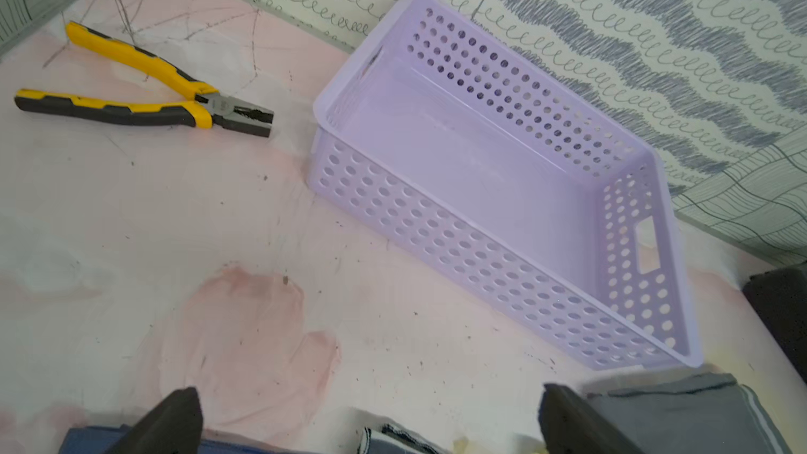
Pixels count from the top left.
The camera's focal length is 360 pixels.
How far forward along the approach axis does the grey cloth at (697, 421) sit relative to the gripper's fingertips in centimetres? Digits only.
14.7
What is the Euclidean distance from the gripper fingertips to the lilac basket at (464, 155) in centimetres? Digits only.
34.7
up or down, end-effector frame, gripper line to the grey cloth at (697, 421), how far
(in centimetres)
22.5 down
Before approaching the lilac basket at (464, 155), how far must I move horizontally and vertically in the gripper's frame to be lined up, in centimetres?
10.5 right, 5.0 down
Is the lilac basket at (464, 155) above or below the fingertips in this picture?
above
